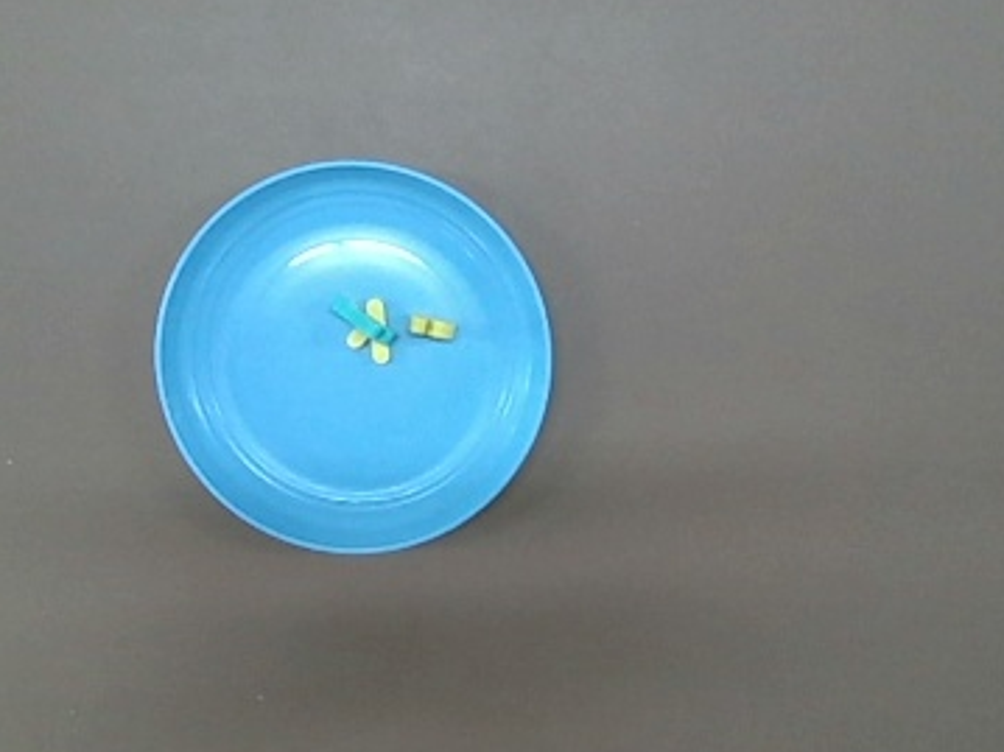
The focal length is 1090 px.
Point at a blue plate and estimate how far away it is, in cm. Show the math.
Position in the image: (342, 451)
Edge pixels: (158, 357), (549, 357)
Apparent size = 549 - 158 = 391 px
Physical size ≈ 19.6 cm
Distance = focal length · physical size / apparent size = 1090 · 19.6 / 391 = 54.6 cm
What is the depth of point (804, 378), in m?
0.569
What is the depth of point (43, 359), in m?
0.566
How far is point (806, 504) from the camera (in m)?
0.578
